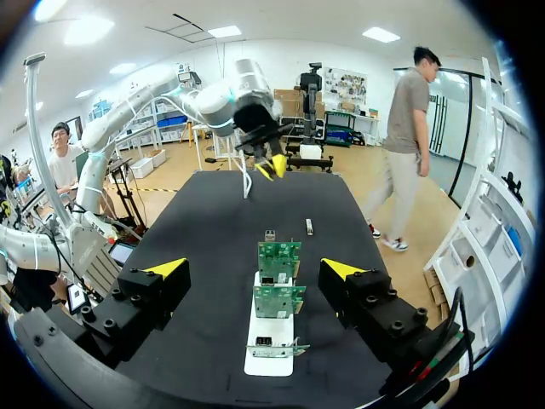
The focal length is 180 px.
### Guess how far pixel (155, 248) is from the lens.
0.425 metres

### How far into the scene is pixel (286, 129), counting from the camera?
0.345 metres

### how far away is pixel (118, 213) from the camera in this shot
1.721 metres

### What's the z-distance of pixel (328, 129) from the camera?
3.382 metres

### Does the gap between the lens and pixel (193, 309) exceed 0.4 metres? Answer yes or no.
no

